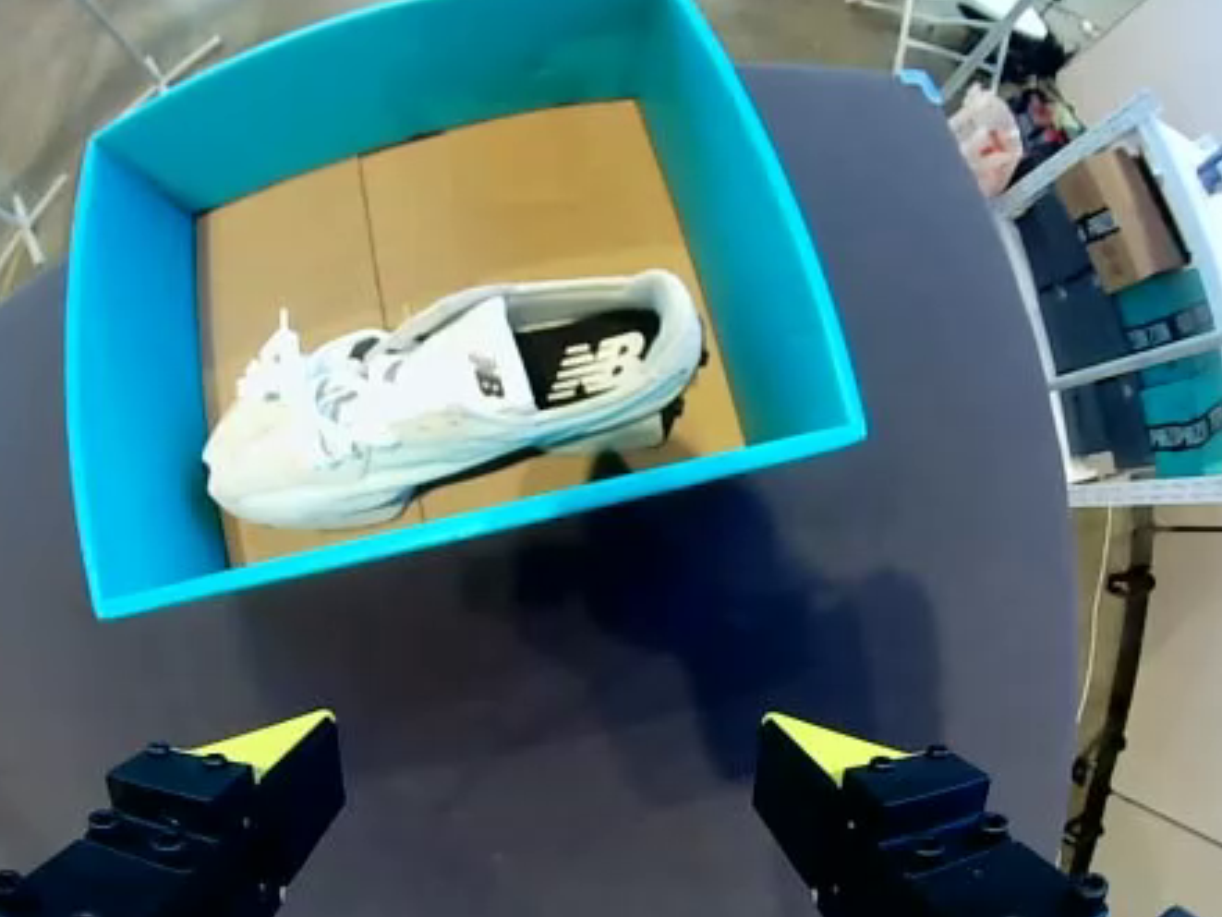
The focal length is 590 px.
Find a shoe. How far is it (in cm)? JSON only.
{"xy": [336, 433], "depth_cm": 26.7}
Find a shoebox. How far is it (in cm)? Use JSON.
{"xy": [250, 148], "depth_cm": 30.6}
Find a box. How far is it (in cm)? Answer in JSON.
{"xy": [381, 78], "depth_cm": 28.4}
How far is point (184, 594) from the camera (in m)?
0.222
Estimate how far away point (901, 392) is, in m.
0.363
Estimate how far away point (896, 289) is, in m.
0.364
